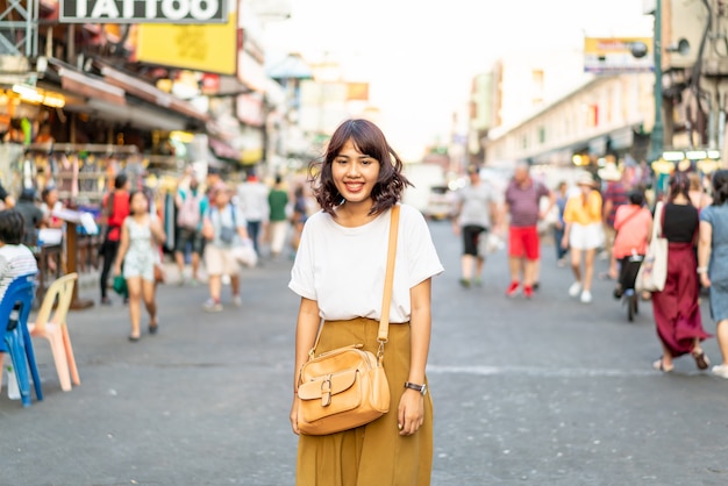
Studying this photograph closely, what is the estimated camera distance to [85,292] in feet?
54.4

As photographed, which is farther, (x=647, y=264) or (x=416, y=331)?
(x=647, y=264)

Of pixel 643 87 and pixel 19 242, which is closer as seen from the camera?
pixel 19 242

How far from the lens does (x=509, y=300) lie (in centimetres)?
1547

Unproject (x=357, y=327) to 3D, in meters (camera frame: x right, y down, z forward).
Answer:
(-0.02, 0.28, 3.72)

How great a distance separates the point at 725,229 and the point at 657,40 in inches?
429

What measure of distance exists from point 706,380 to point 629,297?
415 centimetres

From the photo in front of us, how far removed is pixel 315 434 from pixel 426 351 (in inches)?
18.0

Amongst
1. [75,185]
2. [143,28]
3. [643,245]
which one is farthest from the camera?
[143,28]

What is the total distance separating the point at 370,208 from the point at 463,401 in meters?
4.52

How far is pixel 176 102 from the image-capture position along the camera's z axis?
79.7 ft

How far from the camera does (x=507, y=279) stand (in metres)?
19.4

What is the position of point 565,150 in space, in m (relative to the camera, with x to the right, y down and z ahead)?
(8.67, -3.97, 48.25)

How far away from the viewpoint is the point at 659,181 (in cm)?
1888

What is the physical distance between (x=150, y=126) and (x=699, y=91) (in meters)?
12.5

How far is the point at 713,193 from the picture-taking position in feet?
29.9

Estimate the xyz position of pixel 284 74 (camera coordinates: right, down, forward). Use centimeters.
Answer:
(-332, -700, 4678)

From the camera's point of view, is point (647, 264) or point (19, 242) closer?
point (19, 242)

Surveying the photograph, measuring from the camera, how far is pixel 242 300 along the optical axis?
15.6 metres

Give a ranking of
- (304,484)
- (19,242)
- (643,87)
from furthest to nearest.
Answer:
(643,87) > (19,242) > (304,484)

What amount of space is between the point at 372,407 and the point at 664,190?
50.9 feet

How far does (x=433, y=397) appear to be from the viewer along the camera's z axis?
8227mm

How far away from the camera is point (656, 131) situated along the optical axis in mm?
20578
